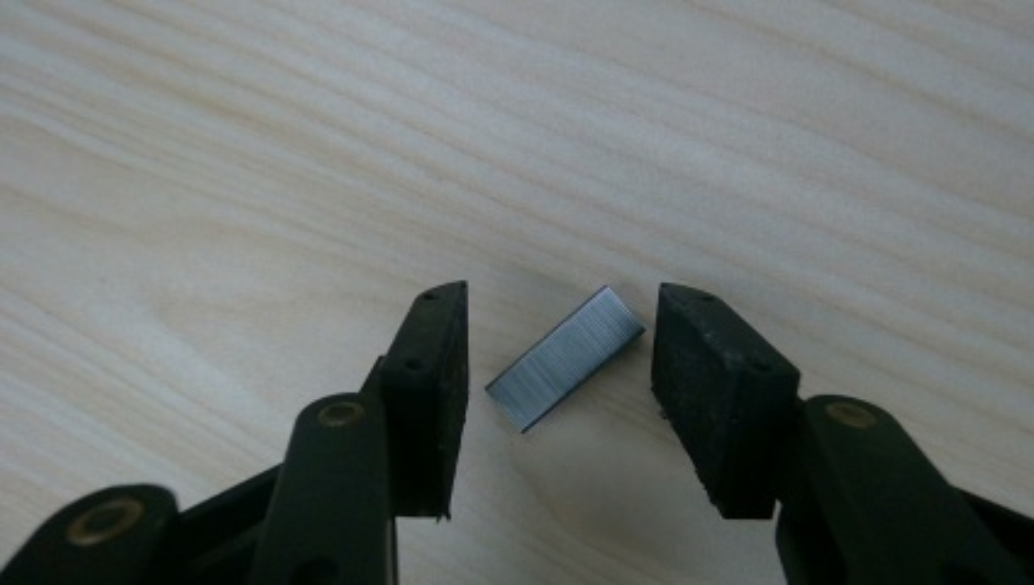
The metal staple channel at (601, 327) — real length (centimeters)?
Taking its longest dimension, the metal staple channel at (601, 327) measures about 3.3 cm.
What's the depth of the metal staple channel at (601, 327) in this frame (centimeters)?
Seen from the camera, the metal staple channel at (601, 327) lies at a depth of 11.1 cm.
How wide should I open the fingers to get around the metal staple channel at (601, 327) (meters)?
The physical width of the metal staple channel at (601, 327) comes out to 0.012 m.
